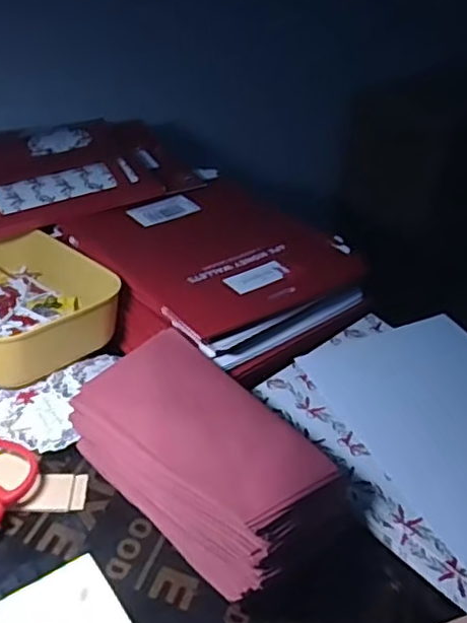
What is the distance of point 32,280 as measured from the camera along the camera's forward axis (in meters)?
0.646

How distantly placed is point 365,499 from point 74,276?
36.9 cm

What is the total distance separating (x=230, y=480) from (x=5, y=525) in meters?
0.165

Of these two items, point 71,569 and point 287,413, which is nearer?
point 71,569

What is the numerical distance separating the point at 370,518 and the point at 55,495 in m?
0.220

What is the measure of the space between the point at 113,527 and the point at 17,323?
22.2 centimetres

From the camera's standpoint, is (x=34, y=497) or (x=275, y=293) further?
(x=275, y=293)

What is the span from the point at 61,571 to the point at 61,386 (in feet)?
0.494

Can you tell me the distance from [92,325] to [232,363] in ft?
0.409

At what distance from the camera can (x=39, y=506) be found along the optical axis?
1.497 feet

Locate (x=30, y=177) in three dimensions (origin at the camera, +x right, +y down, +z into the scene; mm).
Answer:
(-217, -144, 686)

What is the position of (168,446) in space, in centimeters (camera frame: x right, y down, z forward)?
(-4.3, 8.8, 42.7)

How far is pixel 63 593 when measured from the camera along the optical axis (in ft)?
1.343

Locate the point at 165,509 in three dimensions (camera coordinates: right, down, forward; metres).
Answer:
(-0.044, 0.128, 0.426)

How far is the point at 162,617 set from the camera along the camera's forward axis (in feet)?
1.331

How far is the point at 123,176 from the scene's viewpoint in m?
0.690

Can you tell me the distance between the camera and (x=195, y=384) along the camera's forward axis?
479mm

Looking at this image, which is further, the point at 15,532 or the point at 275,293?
the point at 275,293

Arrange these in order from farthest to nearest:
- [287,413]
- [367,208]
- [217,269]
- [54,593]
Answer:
[367,208] → [217,269] → [287,413] → [54,593]

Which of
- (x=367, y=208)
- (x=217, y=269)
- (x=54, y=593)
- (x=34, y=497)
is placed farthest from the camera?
(x=367, y=208)

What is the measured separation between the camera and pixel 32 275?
2.142 ft

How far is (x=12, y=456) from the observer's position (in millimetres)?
486

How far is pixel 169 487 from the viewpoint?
0.416 m
